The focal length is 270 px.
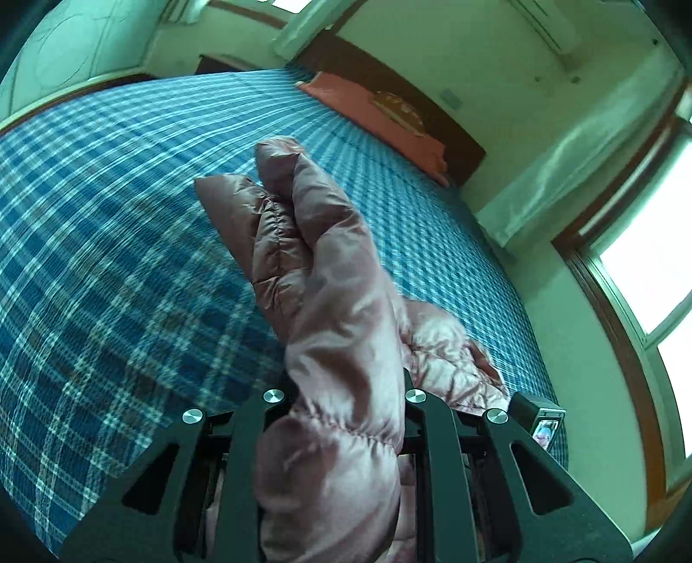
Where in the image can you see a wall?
[583,346]

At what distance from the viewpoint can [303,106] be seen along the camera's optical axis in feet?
2.763

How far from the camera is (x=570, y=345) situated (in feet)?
2.180

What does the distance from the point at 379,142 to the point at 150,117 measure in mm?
1055

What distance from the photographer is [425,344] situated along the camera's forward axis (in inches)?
12.38

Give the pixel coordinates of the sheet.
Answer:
(108,216)

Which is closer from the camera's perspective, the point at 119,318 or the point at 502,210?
the point at 119,318

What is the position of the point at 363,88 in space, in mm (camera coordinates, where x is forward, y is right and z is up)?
(1226, 103, 1099)

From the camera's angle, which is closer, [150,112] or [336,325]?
[336,325]

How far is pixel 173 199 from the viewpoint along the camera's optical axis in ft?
0.821

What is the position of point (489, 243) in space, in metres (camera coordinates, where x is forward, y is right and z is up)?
(1.202, 0.730, 0.195)

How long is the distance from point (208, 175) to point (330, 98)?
1.108 m

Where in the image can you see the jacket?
[328,269]

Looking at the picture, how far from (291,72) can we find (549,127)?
65.14 inches

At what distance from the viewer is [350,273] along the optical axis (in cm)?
10.9

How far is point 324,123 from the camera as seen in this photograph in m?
0.827

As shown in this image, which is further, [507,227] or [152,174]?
[507,227]

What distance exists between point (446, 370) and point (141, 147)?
524 millimetres

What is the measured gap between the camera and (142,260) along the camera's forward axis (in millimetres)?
192

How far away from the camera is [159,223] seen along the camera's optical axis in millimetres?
223
